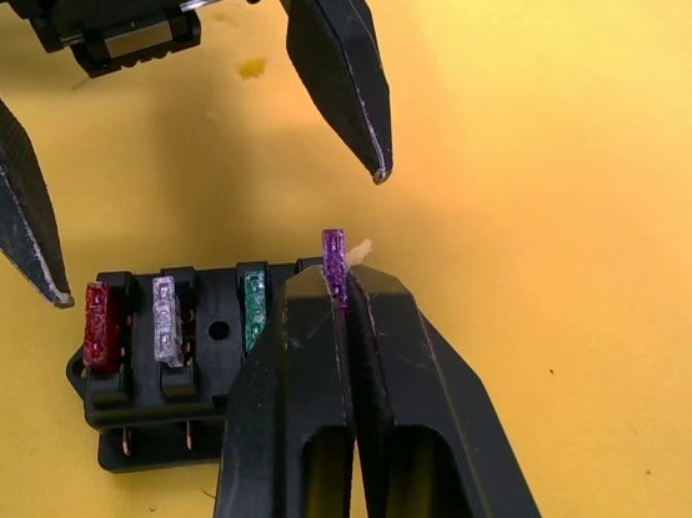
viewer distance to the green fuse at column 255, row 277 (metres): 0.13
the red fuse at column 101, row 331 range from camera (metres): 0.11
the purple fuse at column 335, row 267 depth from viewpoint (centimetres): 10
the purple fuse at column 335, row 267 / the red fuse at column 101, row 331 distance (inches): 2
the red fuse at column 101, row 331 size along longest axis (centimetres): 2
